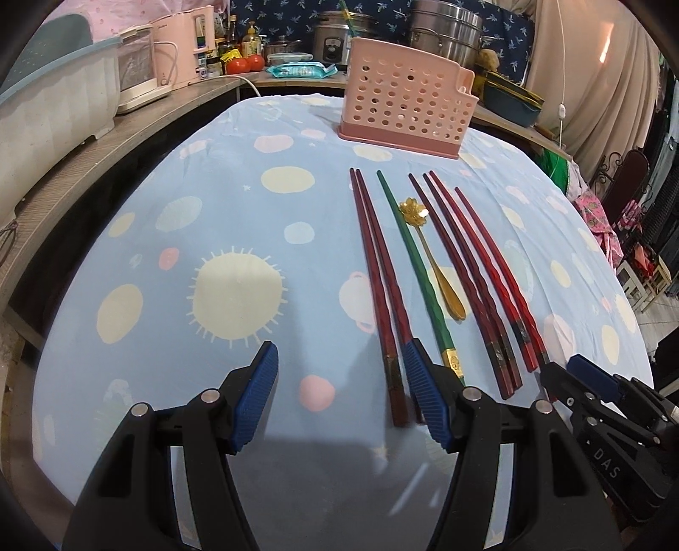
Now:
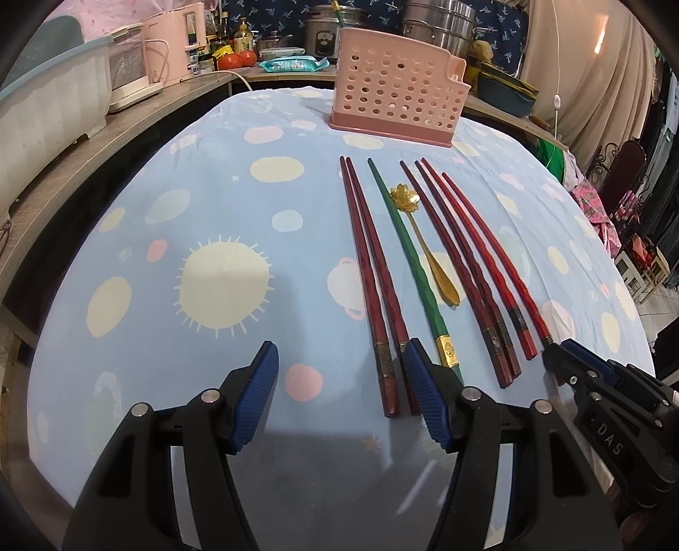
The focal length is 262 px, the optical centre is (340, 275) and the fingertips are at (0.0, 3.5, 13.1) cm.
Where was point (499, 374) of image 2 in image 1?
[501, 386]
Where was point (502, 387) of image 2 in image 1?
[504, 398]
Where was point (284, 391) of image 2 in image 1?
[296, 400]
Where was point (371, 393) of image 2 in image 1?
[380, 403]
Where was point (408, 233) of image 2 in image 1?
[416, 247]
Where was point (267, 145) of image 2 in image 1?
[277, 154]
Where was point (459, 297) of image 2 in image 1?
[465, 312]
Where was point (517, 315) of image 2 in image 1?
[520, 329]
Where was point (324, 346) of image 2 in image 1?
[336, 358]
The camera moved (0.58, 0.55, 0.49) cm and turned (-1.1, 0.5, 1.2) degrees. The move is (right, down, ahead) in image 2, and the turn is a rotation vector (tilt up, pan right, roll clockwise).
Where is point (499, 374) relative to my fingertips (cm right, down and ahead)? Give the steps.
Match in image 1: (501, 386)
Lens distortion: too large to triangulate
Depth ≈ 12.7 cm
Right of the camera ≈ 9.5 cm
Down from the camera ≈ 5.9 cm
From the fingertips = (right, down, depth) − fingertips = (9.5, 5.9, 12.7) − (0.0, 3.5, 13.1) = (9.5, 2.4, -0.4) cm
Between the fingers? no
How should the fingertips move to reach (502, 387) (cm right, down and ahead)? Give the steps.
Match in image 1: (504, 398)
Lens distortion: too large to triangulate
Depth ≈ 12.3 cm
Right of the camera ≈ 9.6 cm
Down from the camera ≈ 6.7 cm
From the fingertips = (right, down, depth) − fingertips = (9.6, 6.7, 12.3) − (0.0, 3.5, 13.1) = (9.6, 3.2, -0.8) cm
Between the fingers? no
